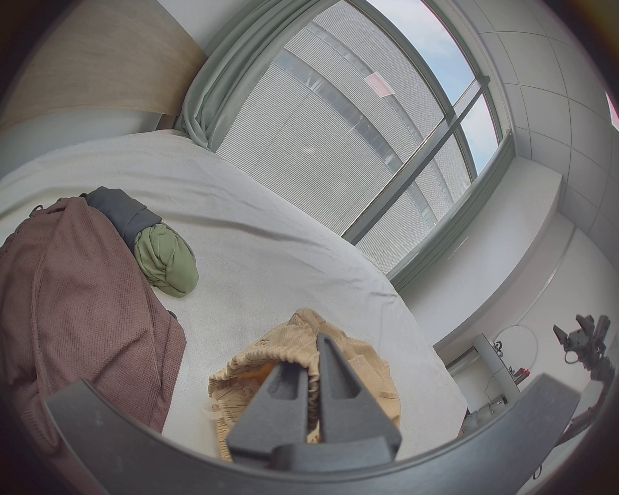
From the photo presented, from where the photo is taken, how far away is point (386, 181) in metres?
1.364

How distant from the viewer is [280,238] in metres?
0.602

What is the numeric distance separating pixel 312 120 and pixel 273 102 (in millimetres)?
292

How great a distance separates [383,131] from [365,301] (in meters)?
1.292

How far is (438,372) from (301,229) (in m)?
1.021

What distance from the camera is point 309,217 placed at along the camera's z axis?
3.903 ft

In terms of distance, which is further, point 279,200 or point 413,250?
point 413,250

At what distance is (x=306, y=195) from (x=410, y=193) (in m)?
0.953

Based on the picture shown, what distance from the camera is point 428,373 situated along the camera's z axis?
20.26 inches

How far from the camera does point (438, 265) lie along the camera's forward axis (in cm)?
170.7

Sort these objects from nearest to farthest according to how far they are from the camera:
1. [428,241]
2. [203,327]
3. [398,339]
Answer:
[203,327]
[398,339]
[428,241]

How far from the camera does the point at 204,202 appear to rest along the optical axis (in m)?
0.437

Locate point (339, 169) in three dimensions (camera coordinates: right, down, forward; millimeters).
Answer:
(236, -617, 1228)

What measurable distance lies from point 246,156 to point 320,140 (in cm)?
53.9

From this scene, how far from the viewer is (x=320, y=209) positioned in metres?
1.385

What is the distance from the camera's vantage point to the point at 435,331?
1452mm

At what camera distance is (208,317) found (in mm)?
231

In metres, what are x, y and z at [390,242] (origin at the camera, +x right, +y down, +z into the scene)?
(0.835, -0.053, 1.607)

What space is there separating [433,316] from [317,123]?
219.6 centimetres

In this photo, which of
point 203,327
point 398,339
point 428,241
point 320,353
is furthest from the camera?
point 428,241

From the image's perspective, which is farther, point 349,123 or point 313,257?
point 349,123

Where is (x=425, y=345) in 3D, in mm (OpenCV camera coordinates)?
(660, 556, 748)

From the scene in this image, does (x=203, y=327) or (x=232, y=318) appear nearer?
(x=203, y=327)
